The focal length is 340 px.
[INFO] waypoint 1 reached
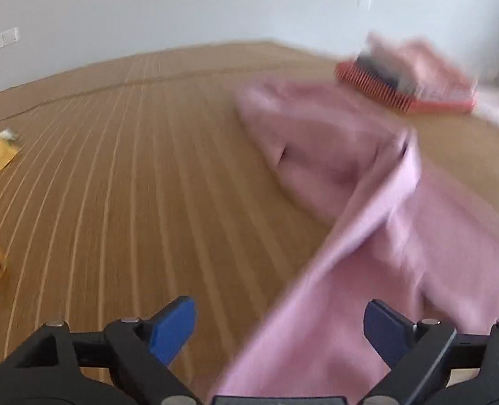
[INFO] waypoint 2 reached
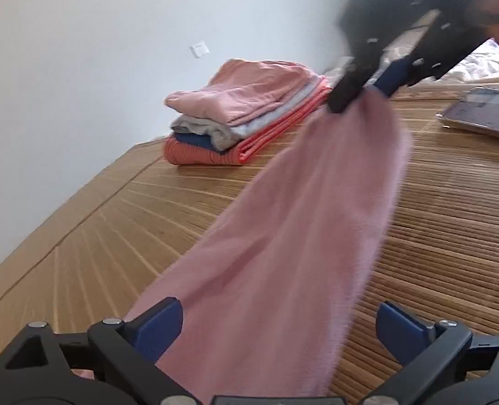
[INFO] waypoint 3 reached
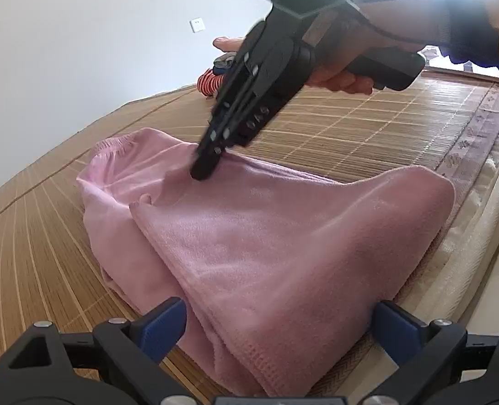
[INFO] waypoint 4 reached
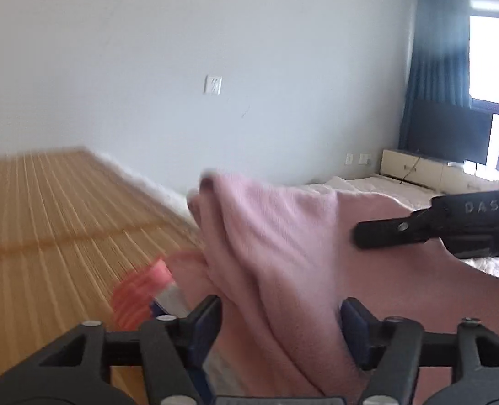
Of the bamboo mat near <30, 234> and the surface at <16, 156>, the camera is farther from the surface at <16, 156>.
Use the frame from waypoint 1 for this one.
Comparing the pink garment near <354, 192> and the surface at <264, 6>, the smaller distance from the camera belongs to the pink garment near <354, 192>.
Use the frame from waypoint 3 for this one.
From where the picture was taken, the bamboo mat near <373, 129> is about 32.5 centimeters away.
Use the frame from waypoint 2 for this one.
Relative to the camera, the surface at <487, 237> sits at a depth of 15.9 centimeters.
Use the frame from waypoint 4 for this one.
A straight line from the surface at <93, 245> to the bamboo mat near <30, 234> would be 15.6 centimeters long.
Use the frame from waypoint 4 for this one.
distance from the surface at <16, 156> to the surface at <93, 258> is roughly 89.5 centimeters
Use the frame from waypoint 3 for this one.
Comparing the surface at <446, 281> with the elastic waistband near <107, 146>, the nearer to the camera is the surface at <446, 281>.
